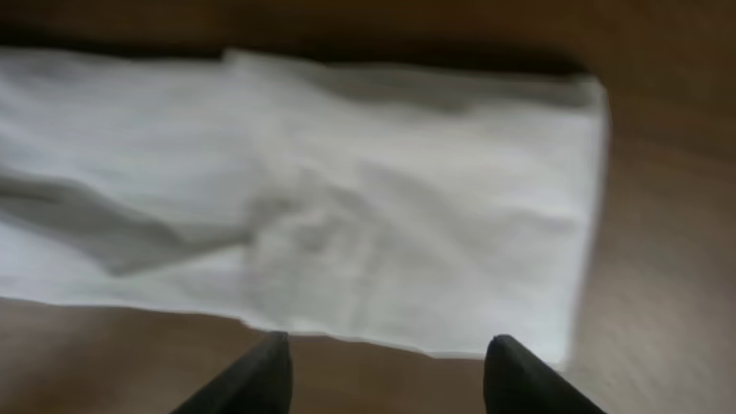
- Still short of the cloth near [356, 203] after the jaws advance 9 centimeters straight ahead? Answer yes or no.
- Yes.
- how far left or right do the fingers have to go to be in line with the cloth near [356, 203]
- Roughly 1.8 centimeters to the left for the cloth near [356, 203].
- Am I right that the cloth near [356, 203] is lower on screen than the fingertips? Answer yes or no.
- No.
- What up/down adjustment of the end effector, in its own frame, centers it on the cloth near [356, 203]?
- The gripper's vertical error to the cloth near [356, 203], expressed in its own frame, is 3.4 centimeters down.
